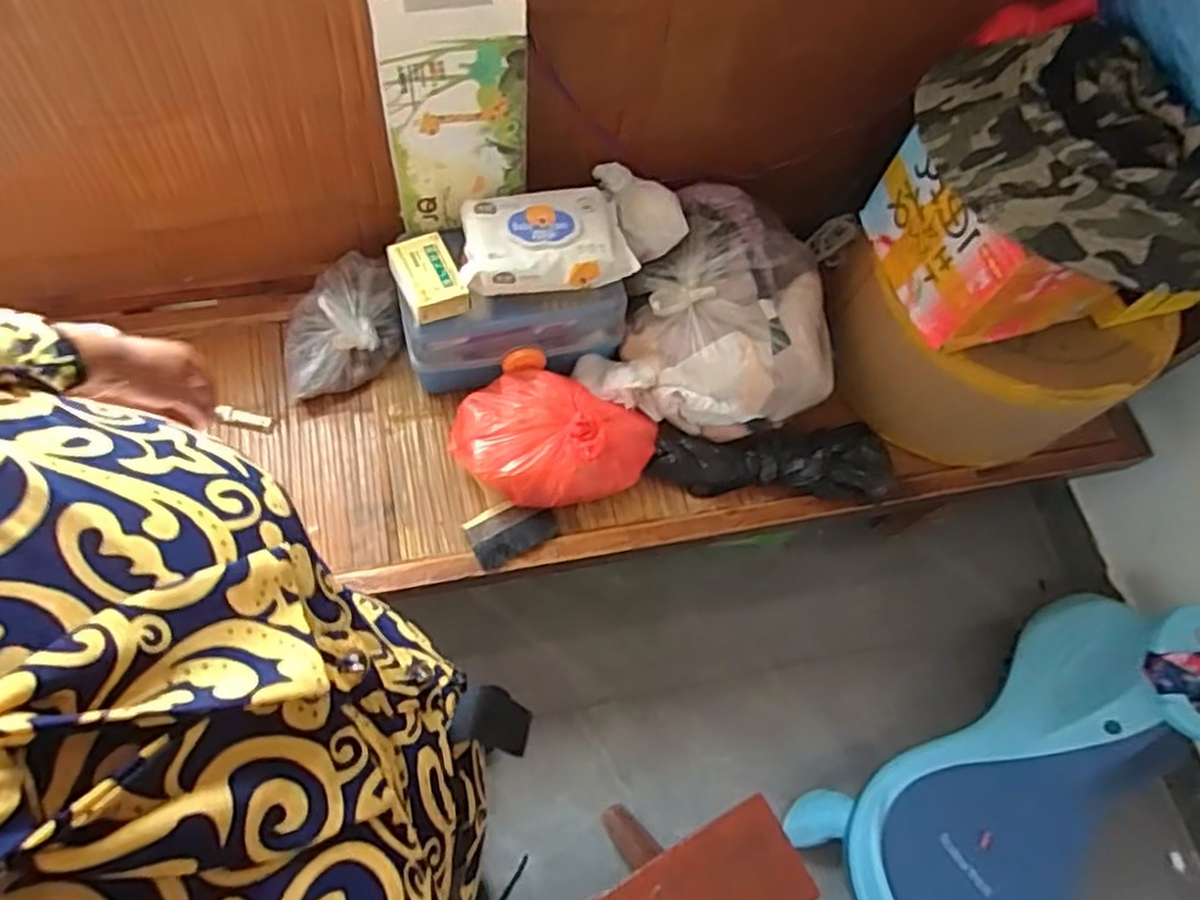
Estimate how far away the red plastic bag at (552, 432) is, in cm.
101.6
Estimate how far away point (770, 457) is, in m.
1.014
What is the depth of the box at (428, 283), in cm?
95.4
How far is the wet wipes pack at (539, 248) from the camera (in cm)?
96.6
